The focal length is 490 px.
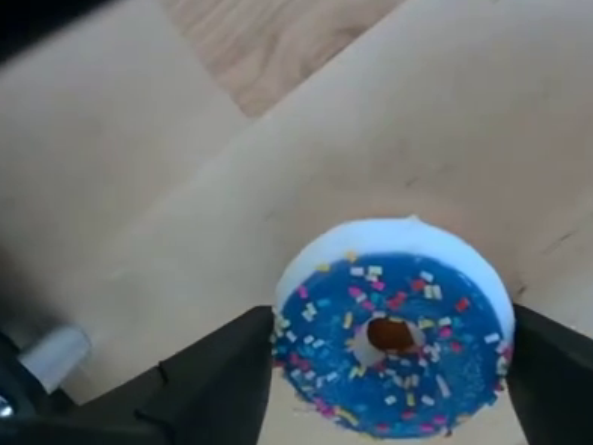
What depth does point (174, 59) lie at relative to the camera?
0.362ft

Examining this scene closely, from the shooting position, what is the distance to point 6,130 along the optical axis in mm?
124

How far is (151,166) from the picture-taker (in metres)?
0.12

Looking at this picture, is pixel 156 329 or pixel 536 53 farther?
pixel 156 329

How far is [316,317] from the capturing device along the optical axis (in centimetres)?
9.6

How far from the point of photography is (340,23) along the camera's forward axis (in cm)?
10.1

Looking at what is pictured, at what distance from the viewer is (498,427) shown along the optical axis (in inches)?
5.18

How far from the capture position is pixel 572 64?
9.6cm

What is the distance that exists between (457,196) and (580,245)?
32 mm

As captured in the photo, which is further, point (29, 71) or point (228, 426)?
point (29, 71)

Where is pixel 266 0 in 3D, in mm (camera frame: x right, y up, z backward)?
(-6, 45, -103)

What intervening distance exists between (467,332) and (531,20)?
6.3cm

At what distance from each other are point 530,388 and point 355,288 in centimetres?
3.8

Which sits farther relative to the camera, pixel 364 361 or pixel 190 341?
pixel 190 341

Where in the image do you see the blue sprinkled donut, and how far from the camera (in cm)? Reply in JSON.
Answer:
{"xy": [393, 344], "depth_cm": 10.0}

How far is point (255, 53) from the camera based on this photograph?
107mm

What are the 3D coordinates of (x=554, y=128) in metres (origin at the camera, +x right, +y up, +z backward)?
(0.055, 0.020, -0.101)
